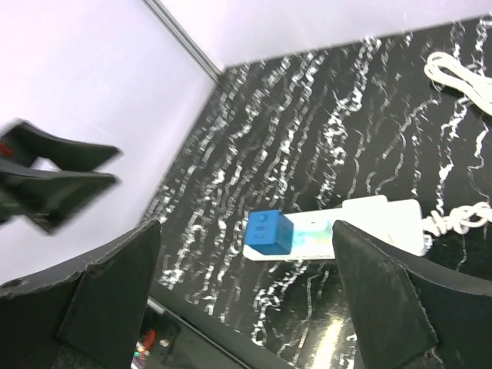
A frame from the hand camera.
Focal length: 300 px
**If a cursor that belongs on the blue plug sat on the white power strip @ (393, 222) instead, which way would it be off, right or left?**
right

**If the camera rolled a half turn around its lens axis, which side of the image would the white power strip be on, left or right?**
left

